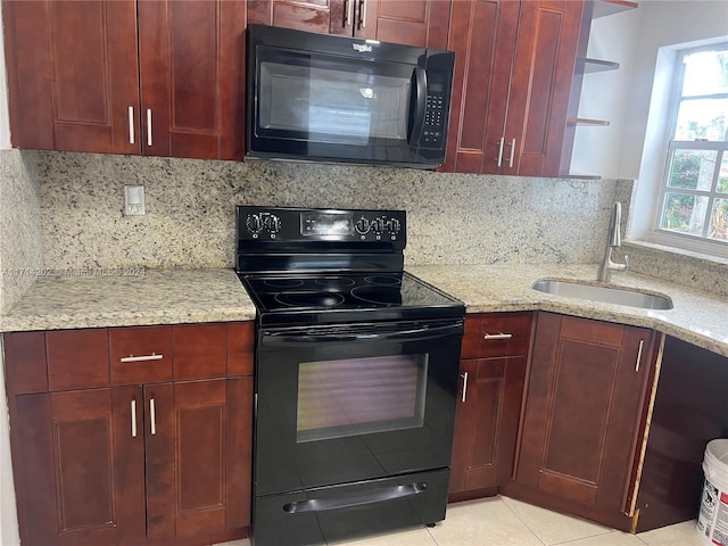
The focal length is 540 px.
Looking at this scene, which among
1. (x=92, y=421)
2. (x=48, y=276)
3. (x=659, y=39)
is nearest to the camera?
(x=92, y=421)

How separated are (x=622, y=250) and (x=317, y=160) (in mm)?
1793

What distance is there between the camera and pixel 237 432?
184 cm

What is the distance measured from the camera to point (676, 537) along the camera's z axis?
2176 mm

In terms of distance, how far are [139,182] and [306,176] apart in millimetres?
674

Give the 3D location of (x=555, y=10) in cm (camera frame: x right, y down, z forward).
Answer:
(79, -108, 222)

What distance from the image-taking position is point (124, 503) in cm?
178

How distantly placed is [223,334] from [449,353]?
825 mm

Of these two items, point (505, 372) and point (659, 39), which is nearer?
point (505, 372)

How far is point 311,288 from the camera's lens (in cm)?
211

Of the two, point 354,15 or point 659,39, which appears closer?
point 354,15

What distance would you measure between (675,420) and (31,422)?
7.34ft

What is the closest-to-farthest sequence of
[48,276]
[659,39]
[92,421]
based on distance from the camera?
1. [92,421]
2. [48,276]
3. [659,39]

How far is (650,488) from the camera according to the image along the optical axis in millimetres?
2127

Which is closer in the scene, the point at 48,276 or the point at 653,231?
the point at 48,276

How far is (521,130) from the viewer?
90.0 inches

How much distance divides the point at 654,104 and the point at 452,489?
2140mm

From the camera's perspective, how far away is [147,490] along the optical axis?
1796 mm

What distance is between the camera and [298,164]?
2311 millimetres

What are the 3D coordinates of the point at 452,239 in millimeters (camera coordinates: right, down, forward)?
(432, -165, 2646)

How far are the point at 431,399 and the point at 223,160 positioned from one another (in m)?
1.22

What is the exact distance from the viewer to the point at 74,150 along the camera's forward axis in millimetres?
1768

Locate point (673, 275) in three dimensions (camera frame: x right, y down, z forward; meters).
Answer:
(1.50, 0.01, 2.62)
